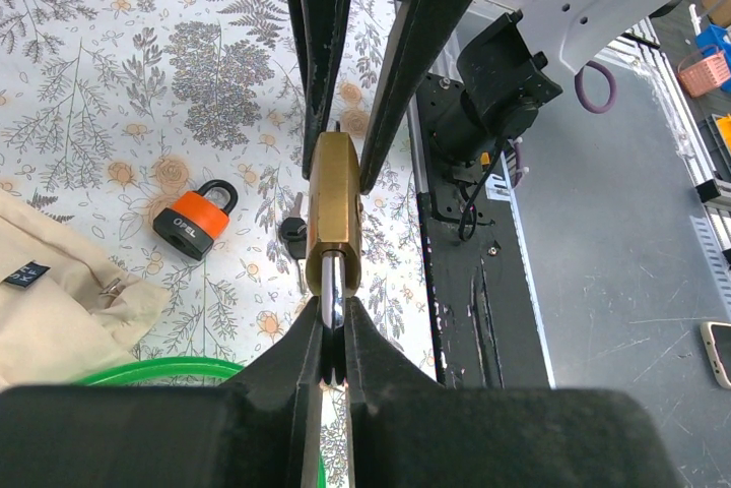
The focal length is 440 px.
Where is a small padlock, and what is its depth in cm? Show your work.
Location: (189, 224)
Opposite edges: (180, 198), (222, 231)
Span in pixels = √((222 − 180)² + (231 − 198)²) = 53 px
Physical span ≈ 4.2 cm
Distance from the camera = focal length × physical span ÷ span in pixels = 440 × 4.2 ÷ 53 = 34.9 cm
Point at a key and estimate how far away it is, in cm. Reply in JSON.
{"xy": [293, 226], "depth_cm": 38.7}
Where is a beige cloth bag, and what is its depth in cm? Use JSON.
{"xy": [0, 334], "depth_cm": 24.7}
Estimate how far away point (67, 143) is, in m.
0.349
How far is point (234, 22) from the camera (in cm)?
46.4
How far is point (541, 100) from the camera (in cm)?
39.0
